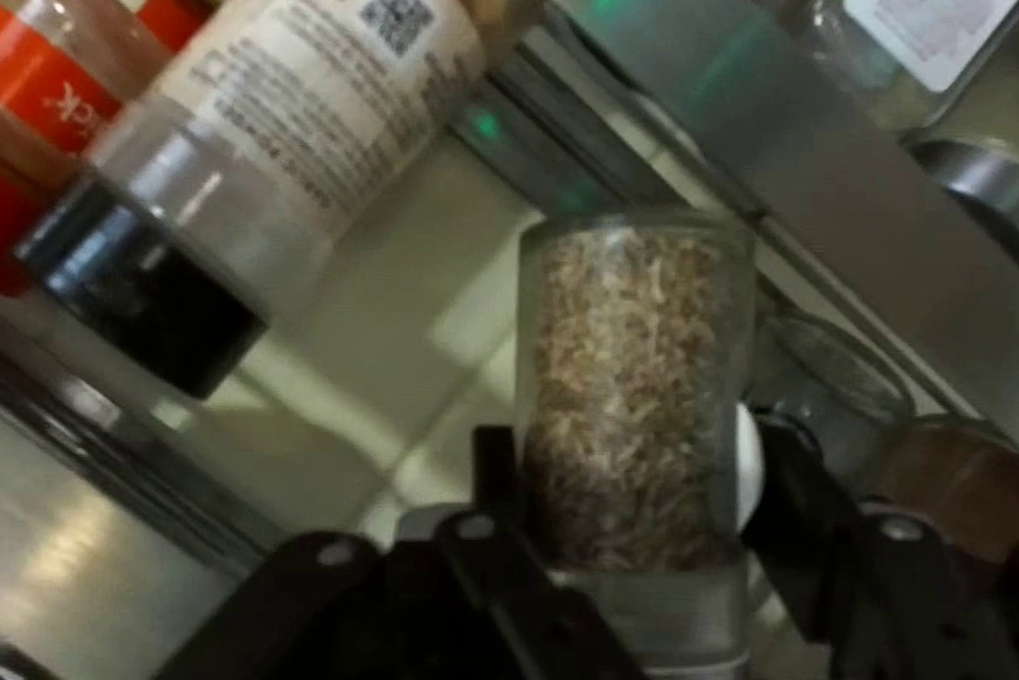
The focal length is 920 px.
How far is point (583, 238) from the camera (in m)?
0.148
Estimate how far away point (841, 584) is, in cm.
12.8
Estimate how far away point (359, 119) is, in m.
0.158
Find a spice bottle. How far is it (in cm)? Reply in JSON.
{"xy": [289, 114], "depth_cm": 15.3}
